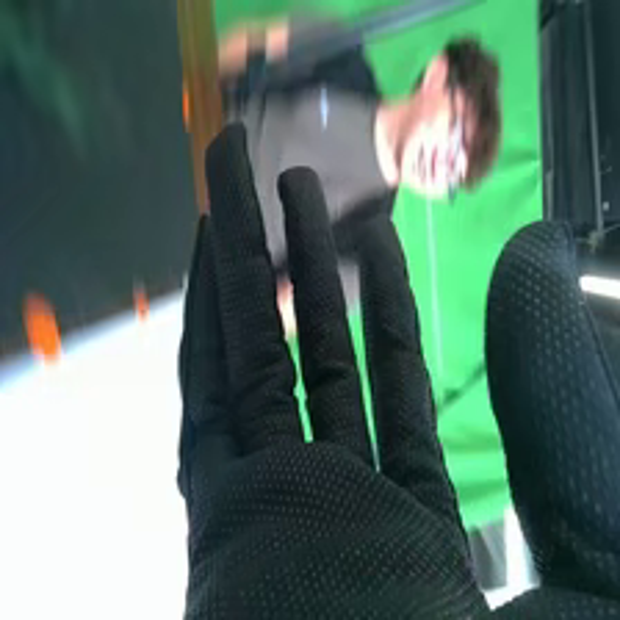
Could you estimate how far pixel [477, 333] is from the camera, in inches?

55.3 inches or so.

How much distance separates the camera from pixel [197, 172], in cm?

About 40.4 centimeters from the camera.

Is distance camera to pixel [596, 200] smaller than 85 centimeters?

No.

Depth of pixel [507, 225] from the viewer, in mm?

About 1372 millimeters from the camera.

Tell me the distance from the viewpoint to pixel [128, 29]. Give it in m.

Approximately 0.275 meters.

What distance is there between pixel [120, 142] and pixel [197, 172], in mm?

151 millimeters or so.

